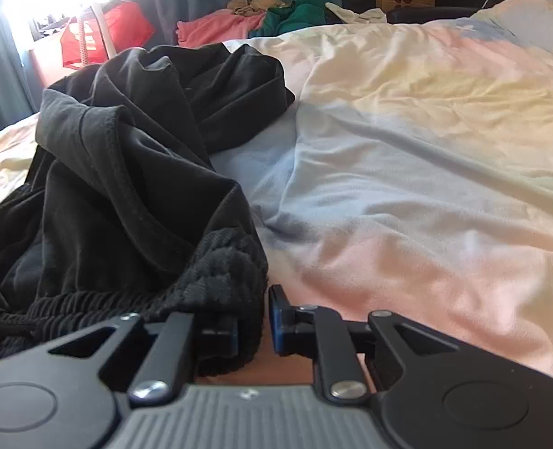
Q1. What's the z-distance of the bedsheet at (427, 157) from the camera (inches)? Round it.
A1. Around 12 inches.

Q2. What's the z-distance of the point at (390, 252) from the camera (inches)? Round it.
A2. Around 8 inches.

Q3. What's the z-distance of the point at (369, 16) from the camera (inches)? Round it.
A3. Around 53 inches.

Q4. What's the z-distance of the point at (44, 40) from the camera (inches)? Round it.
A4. Around 54 inches.

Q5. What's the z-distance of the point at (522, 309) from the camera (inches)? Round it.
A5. Around 6 inches.

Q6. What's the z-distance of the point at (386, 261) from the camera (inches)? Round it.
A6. Around 8 inches.

